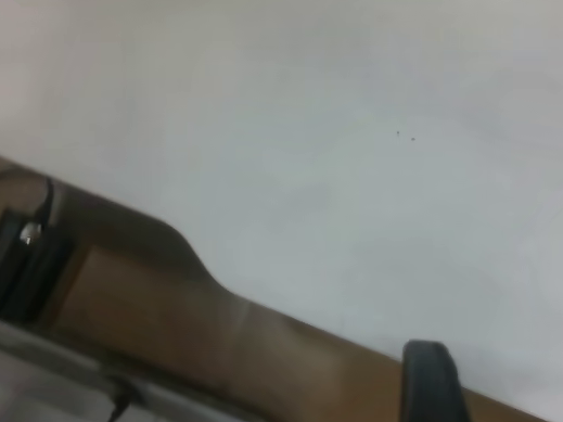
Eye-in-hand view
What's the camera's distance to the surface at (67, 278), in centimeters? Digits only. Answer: 110.6
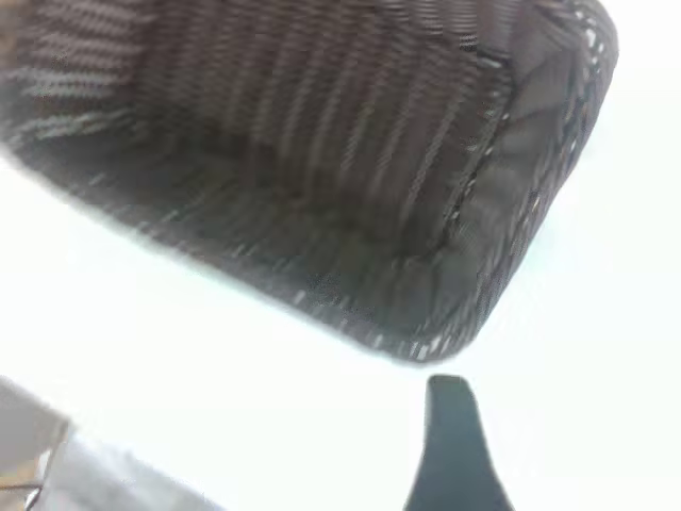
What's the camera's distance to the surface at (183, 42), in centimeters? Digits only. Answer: 43.5
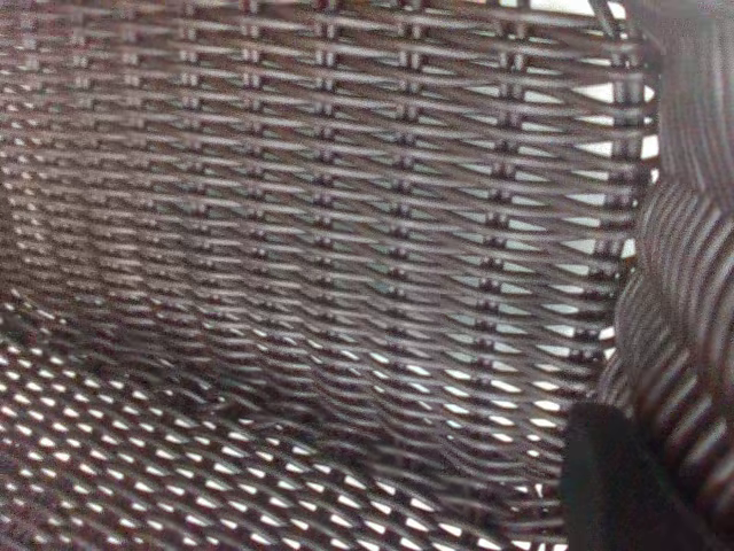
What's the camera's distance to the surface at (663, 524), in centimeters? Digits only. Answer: 8.8
